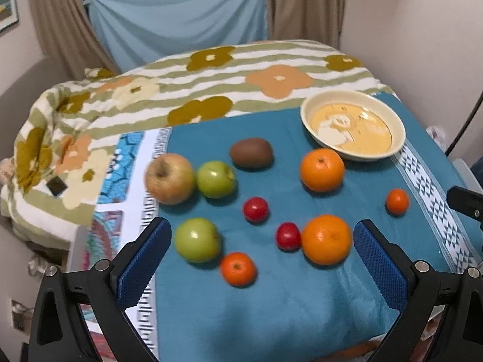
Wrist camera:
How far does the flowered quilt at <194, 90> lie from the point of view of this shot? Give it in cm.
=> 87.7cm.
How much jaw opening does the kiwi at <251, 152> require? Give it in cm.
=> 6.5cm.
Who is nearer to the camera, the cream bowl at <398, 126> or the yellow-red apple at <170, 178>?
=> The yellow-red apple.
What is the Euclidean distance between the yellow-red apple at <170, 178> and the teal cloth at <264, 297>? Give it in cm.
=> 18.4cm.
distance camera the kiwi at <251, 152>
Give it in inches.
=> 12.4in.
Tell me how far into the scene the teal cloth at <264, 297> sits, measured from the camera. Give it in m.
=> 0.205m.
